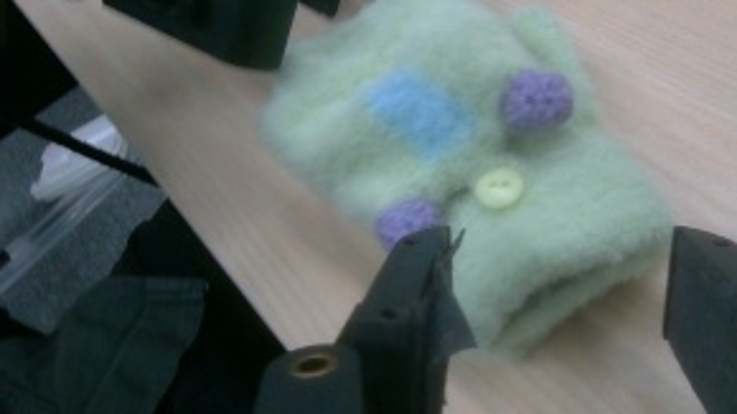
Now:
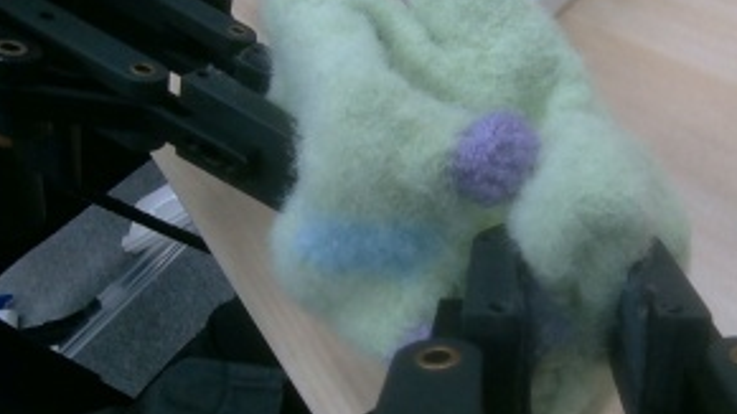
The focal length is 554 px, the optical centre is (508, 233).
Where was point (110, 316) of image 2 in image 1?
[20, 270]
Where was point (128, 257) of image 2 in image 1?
[39, 207]
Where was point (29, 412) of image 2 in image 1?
out of view
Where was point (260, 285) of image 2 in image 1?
[171, 175]
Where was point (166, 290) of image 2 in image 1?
[85, 241]
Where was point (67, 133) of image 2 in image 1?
moved
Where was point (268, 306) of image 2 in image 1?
[180, 194]
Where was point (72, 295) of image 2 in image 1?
out of view
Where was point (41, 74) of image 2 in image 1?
out of view
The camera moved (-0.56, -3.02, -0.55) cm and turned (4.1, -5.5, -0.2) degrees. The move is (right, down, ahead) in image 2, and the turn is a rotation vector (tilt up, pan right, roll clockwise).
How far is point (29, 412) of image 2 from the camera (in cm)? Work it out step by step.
In image 1: out of view, so can't triangulate
Depth ≈ 38.7 cm
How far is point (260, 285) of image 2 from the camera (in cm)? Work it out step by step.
In image 1: (171, 175)
Lens distortion: small
Corrected for the turn = (171, 175) rotated by (-4.1, 5.5, 0.2) degrees = (242, 216)
Parallax in y = 216 - 285 = -69 px
Pixels from centre = 216 - 233 = -17 px
Depth = (focal length * move down - pixels from centre * move ahead) / parallax = (554 * (-3.02) - (-17) * (-0.55)) / (-69) = (-1673.08 - 9.35) / (-69) = -1682.43 / (-69) = 24.4 cm
